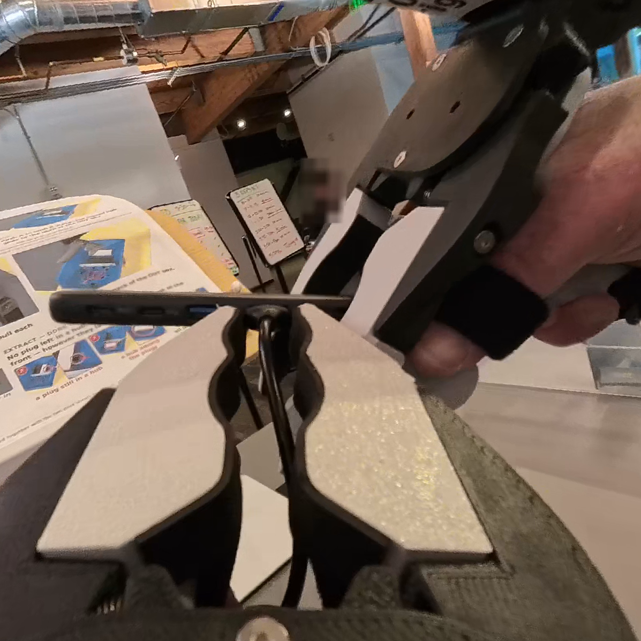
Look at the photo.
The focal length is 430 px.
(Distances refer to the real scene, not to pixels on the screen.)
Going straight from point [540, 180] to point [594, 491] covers 27 cm.
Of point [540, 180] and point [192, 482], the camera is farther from point [540, 180].
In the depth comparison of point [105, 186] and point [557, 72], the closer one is point [557, 72].
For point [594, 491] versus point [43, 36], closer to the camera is point [594, 491].
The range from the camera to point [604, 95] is 15 cm.
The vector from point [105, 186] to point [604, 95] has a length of 482 cm.
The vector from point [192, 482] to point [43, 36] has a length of 443 cm.
